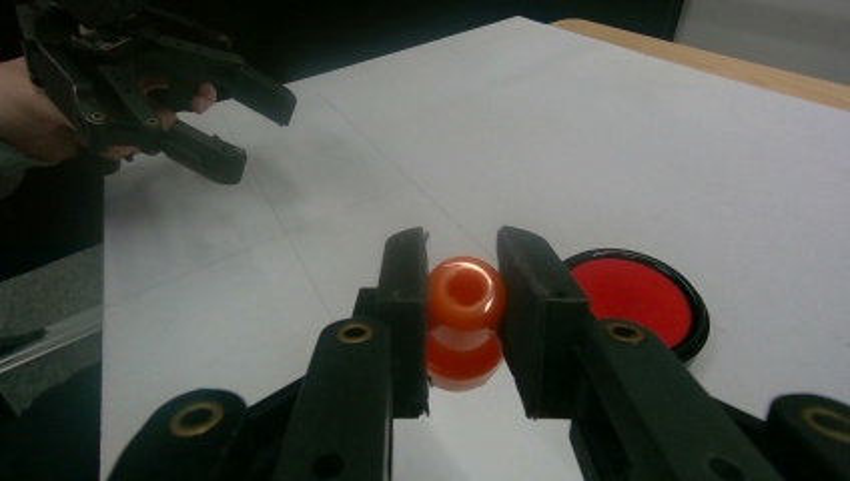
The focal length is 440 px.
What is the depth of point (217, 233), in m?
0.283
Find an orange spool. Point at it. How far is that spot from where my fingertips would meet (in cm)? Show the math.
Where the fingertips would meet: at (458, 265), depth: about 11.2 cm
Orange spool: at (468, 295), depth: about 9.3 cm
Ahead = object depth - fingertip depth = 9.3 - 11.2 = -1.9 cm
Right of the fingertips: about 0.0 cm
Down from the fingertips: about 0.5 cm
Distance = sqrt(ahead^2 + right^2 + down^2) = sqrt((-1.9)^2 + 0.0^2 + 0.5^2) = 2.0 cm
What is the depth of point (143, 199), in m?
0.320
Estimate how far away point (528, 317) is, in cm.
7.8
